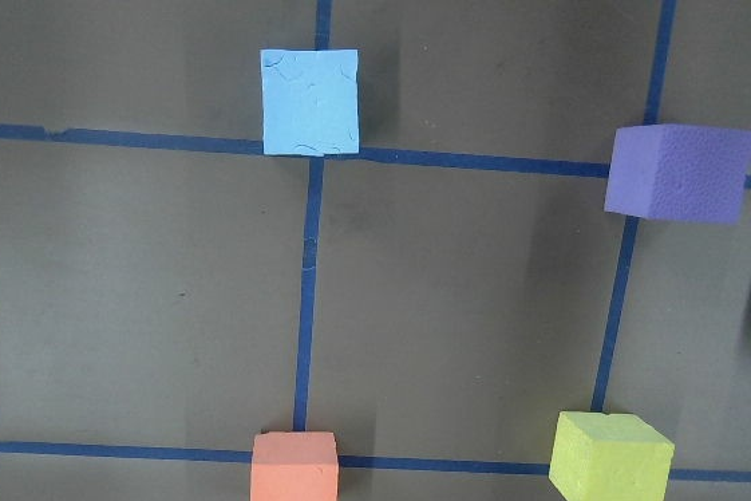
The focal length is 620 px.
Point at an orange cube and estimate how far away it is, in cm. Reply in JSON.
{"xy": [293, 465], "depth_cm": 43.2}
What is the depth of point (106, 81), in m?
0.425
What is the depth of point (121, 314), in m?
0.464
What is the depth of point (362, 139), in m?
0.440
